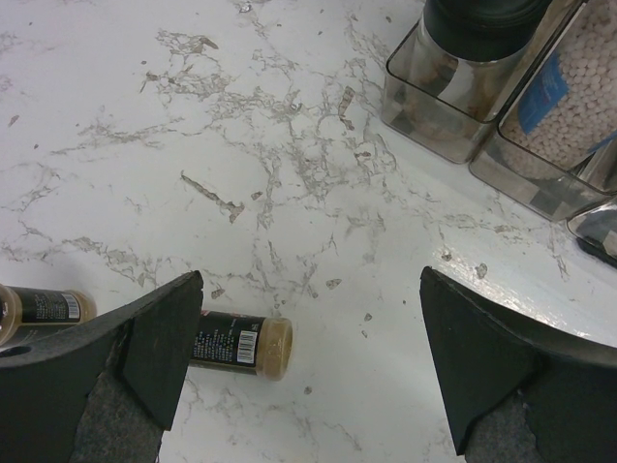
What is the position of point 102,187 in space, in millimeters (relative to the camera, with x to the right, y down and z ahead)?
(-169, -36, 313)

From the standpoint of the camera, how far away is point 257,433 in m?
0.253

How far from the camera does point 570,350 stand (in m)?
0.072

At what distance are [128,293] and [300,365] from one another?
0.463 feet

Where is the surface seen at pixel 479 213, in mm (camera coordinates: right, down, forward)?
(124, -13, 273)

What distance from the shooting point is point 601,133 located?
20.8cm

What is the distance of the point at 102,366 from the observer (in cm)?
8.0

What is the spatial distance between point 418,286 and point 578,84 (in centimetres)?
14.9

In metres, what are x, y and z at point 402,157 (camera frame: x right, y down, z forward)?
(0.072, -0.057, 0.290)

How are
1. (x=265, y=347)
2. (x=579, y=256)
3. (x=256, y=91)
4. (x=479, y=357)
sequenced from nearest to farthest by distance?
(x=479, y=357) → (x=265, y=347) → (x=579, y=256) → (x=256, y=91)

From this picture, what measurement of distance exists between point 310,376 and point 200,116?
0.224 meters

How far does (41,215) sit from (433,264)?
313 millimetres

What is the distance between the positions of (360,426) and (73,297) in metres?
0.221

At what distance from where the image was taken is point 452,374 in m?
0.114

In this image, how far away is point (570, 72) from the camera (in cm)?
18.9

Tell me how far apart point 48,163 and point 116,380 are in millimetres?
311

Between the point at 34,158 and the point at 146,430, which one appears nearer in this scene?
the point at 146,430

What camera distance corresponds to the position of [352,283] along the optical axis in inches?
10.67

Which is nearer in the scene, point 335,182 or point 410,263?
point 410,263

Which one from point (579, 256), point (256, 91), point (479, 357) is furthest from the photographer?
point (256, 91)

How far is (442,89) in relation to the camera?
233mm

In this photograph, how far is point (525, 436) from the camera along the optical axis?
75mm

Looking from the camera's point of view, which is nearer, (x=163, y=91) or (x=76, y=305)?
(x=76, y=305)
